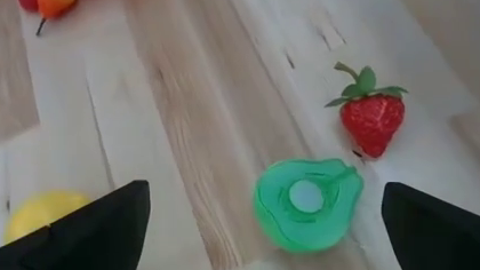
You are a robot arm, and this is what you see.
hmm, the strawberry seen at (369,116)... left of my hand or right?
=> right
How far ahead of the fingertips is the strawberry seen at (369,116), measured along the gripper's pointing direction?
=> 87 mm
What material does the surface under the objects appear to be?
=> Light-coloured wood
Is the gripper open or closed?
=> Open
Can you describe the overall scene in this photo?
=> A black gripper is poised over a light wooden surface with several colourful items on it. A strawberry with green leaves and a green rounded object with a pointed end are in view. Part of something yellow shows at the lower left, and some red and orange items are cut off at the top left.
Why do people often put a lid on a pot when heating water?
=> A lid traps heat, so the water boils sooner.
